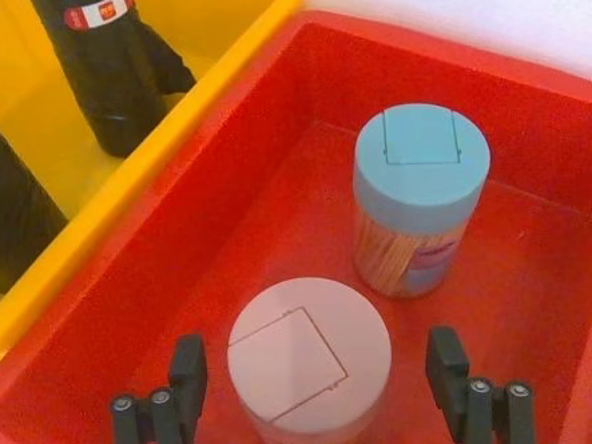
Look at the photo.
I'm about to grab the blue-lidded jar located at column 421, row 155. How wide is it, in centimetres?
approx. 4.4 centimetres
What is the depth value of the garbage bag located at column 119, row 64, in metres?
approx. 0.258 metres
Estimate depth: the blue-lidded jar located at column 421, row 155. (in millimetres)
approx. 193 millimetres
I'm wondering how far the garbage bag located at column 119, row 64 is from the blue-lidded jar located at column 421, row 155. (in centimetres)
approx. 15.9 centimetres
